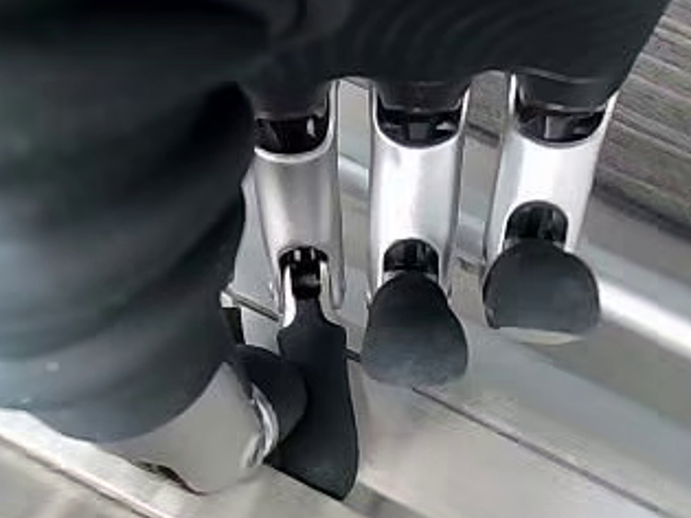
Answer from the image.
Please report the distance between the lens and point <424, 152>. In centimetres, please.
14.2cm
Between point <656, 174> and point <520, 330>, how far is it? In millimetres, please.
555mm
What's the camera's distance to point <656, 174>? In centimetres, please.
62.9cm
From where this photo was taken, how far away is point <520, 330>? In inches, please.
5.4in
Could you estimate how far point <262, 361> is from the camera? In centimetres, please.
11.0cm
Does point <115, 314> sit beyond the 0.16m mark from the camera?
no
